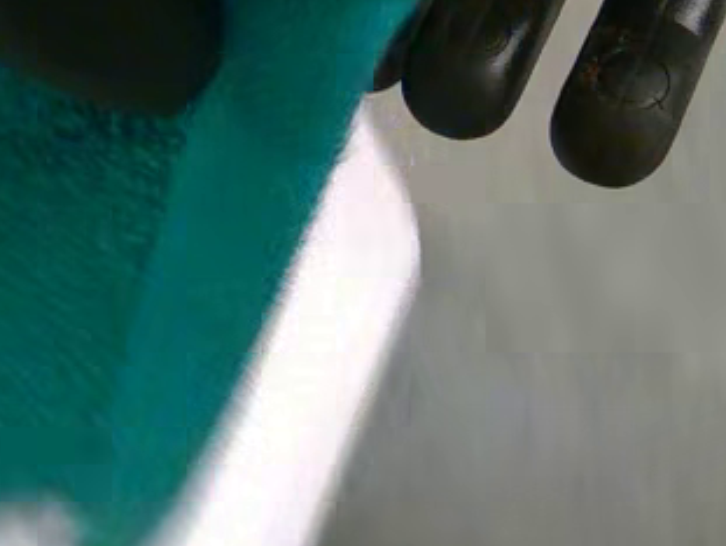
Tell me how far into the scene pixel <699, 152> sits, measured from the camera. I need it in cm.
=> 65.3 cm
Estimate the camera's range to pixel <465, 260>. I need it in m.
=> 0.738 m
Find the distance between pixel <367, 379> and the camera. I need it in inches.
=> 22.0 in
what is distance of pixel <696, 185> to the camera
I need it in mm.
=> 664 mm
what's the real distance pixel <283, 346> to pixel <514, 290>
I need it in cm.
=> 30.3 cm
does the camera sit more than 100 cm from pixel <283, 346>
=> No
